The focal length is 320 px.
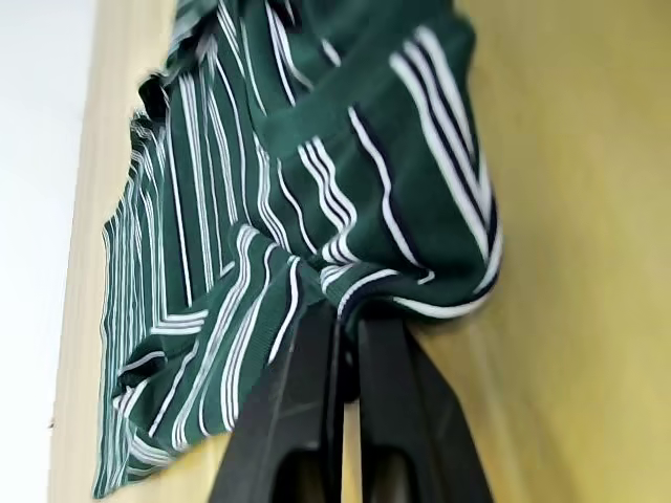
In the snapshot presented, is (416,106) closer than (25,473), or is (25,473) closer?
(416,106)

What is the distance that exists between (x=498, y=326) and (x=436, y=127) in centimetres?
5.4

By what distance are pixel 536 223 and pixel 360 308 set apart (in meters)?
0.05

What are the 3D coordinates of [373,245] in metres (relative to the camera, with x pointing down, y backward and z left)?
(-0.007, -0.087, -0.009)

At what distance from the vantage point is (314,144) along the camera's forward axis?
0.11 m

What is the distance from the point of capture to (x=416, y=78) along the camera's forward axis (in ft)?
0.28

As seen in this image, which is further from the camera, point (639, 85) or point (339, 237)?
point (339, 237)

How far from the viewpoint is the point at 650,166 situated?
6.4 cm

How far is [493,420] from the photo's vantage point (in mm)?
78

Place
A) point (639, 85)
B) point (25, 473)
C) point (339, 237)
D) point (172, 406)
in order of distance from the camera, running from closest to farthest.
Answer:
point (639, 85) < point (339, 237) < point (172, 406) < point (25, 473)

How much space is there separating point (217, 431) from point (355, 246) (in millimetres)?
101

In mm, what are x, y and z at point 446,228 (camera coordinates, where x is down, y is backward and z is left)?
(-11, -79, -26)

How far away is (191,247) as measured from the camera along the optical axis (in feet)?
0.63

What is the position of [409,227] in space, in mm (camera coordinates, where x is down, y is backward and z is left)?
(-12, -81, -17)

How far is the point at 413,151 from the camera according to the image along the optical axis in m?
0.09

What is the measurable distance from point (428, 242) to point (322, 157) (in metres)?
0.05

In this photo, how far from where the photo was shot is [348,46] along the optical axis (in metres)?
0.11

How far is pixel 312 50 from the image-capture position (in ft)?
0.40

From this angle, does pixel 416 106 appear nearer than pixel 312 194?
Yes

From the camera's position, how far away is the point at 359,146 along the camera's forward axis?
0.10 metres

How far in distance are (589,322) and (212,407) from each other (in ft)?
0.44

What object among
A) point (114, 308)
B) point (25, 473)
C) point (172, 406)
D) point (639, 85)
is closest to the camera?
point (639, 85)

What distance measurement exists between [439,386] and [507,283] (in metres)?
0.03
